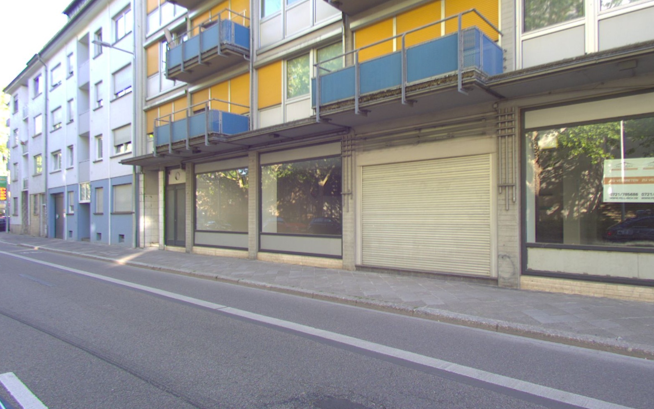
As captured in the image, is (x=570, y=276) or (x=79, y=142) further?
(x=79, y=142)

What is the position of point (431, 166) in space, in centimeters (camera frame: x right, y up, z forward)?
(231, 83, 912)

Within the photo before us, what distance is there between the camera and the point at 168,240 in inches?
673

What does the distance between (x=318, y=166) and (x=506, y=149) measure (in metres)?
6.46

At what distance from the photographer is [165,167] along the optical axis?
56.7 feet

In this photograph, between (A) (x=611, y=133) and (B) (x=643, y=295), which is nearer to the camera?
(B) (x=643, y=295)

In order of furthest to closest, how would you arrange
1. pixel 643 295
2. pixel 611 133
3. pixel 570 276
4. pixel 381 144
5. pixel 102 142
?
pixel 102 142
pixel 381 144
pixel 611 133
pixel 570 276
pixel 643 295

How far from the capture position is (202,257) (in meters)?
14.9

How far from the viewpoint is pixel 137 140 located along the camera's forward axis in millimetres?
19073

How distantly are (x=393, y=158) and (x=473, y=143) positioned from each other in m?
1.93

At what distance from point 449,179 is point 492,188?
96cm

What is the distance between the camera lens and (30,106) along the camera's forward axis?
32.8 metres

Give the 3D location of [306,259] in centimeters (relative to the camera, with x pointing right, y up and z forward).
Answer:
(-55, -151, 1159)

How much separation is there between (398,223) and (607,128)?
4431mm

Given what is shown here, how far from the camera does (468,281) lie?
838cm

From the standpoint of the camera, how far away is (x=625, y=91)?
6677 millimetres

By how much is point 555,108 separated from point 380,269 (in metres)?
4.95

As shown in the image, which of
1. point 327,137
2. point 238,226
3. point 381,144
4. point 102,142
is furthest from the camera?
point 102,142

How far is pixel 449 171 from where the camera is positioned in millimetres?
8809

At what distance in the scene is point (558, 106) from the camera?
7.36 meters

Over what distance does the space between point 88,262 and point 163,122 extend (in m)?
5.88

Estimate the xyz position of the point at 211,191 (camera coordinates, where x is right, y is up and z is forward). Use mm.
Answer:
(-4551, 476, 16471)

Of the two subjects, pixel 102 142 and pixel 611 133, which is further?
pixel 102 142
